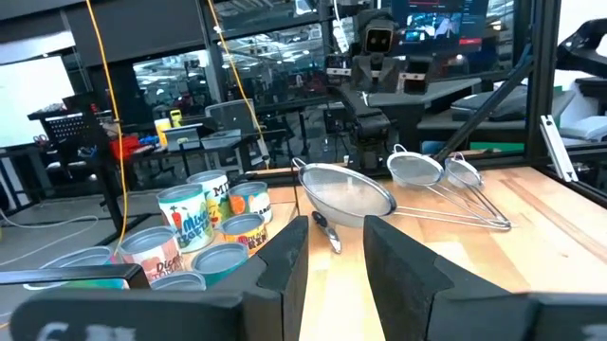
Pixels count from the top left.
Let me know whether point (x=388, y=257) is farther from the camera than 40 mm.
Yes.

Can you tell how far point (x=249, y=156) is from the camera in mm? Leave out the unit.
2698

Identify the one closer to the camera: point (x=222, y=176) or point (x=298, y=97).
point (x=222, y=176)

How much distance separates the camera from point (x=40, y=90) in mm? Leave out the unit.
3033

